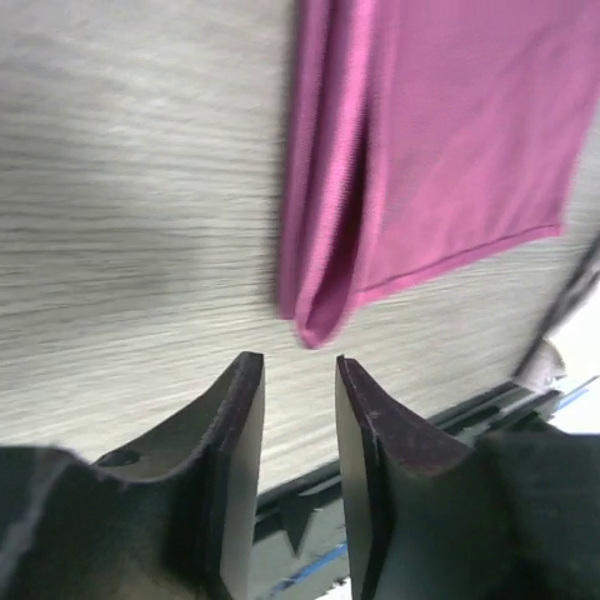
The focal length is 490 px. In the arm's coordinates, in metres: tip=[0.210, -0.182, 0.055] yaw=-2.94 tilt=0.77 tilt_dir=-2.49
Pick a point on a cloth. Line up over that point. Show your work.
Cloth: pixel (441, 113)
Spot straight below the gripper: (219, 304)
Error right in the image ≈ 0.114 m
Error up in the image ≈ 0.052 m
Image right, in the arm's axes = (cos(yaw), sin(yaw)) = (cos(-2.94), sin(-2.94)) = (-0.980, -0.200)
Image up, in the arm's axes = (-sin(yaw), cos(yaw)) = (0.200, -0.980)
Move = error right × image right + error up × image up = 0.114 × (-0.980, -0.200) + 0.052 × (0.200, -0.980) = (-0.101, -0.074) m
Target = tip + move = (0.210, -0.182) + (-0.101, -0.074) = (0.109, -0.256) m
Length of the move = √((-0.101)² + (-0.074)²) = 0.125 m
Lined up before the move (within 0.02 m)? 0.125 ≥ 0.02, so no
